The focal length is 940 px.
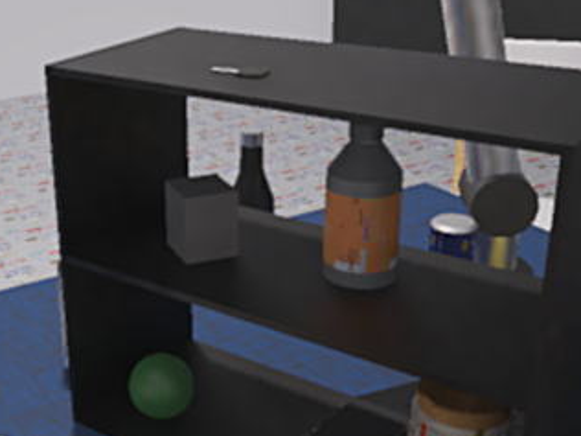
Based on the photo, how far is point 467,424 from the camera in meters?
0.766

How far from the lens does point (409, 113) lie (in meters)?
0.680

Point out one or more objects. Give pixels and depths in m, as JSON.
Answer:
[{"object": "bottle", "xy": [363, 212], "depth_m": 0.817}, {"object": "block", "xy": [201, 218], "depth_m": 0.872}]

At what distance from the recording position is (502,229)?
122.2cm

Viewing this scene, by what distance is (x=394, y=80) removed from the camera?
0.769m

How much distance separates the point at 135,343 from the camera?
1.026 meters

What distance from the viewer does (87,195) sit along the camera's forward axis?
905 mm

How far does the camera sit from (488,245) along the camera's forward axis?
1.247 m
